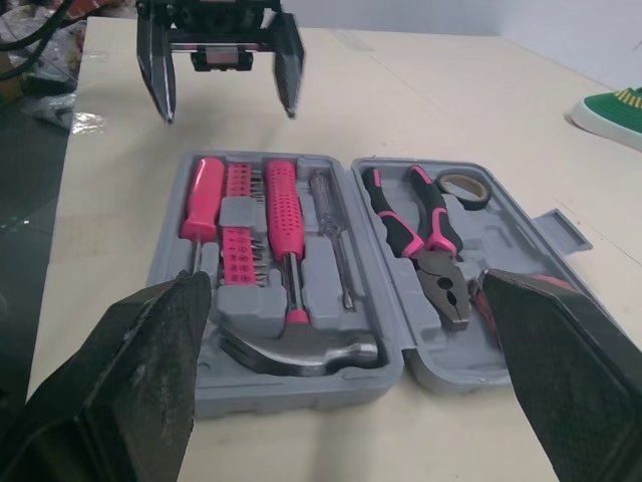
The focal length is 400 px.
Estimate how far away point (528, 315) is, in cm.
7.9
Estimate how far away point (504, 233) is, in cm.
28.7
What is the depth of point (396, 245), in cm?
25.4
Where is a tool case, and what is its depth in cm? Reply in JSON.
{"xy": [462, 362], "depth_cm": 19.9}
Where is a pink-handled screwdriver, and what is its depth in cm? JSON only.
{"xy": [204, 201], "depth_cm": 25.6}
